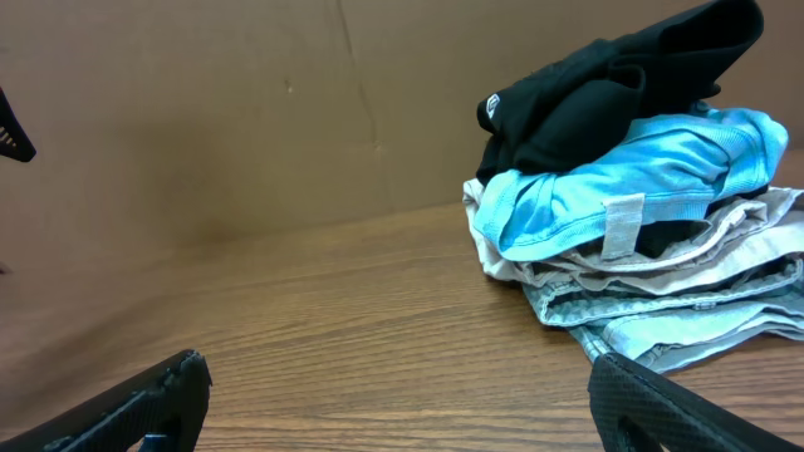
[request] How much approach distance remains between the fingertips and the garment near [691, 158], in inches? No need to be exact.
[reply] 8 inches
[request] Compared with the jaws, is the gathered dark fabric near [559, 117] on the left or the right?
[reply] Right
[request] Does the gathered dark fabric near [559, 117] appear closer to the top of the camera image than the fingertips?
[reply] Yes
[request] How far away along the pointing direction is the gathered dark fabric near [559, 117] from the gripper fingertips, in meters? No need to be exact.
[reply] 0.24 meters
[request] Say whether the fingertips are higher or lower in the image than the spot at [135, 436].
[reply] Higher
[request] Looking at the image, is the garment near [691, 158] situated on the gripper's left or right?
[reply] Right
